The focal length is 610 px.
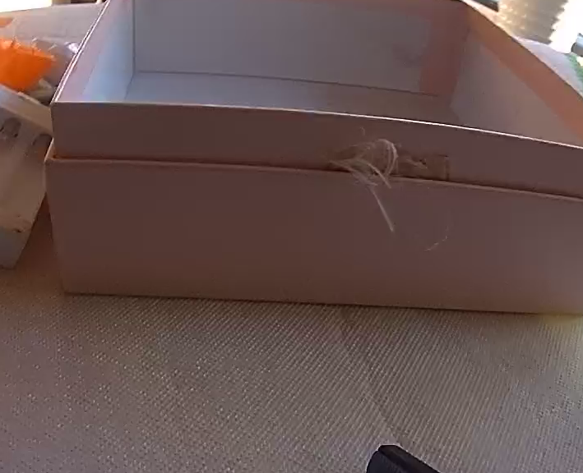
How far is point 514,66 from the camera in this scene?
290mm

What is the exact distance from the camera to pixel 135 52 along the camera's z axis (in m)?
0.347

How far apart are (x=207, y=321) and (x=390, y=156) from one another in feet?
0.253

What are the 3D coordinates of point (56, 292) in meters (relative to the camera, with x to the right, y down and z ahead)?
(-0.078, 0.018, 0.194)

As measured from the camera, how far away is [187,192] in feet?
0.583

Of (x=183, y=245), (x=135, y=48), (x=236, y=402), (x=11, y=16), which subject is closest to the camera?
(x=236, y=402)

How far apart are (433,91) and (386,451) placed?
11.52 inches

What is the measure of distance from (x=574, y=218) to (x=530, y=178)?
2.5 cm

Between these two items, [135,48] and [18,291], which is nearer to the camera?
[18,291]

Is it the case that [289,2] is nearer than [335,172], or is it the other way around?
[335,172]

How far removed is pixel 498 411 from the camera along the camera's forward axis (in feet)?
0.585

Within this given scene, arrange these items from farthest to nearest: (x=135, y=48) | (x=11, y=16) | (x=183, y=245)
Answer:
1. (x=11, y=16)
2. (x=135, y=48)
3. (x=183, y=245)

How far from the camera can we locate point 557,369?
196 mm

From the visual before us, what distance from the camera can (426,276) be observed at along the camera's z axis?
0.203 m

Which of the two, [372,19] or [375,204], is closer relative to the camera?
[375,204]

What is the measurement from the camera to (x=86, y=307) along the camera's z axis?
0.190 m

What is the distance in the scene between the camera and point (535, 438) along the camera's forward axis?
171mm

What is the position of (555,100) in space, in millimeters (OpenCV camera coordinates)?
(119, -62, 252)

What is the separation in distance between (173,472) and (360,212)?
93mm

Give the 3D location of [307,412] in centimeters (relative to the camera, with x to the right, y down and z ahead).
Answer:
(0.6, 4.9, 16.9)

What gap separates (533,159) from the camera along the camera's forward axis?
0.181 meters

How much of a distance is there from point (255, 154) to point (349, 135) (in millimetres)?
27

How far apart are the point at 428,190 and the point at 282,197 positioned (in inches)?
1.75
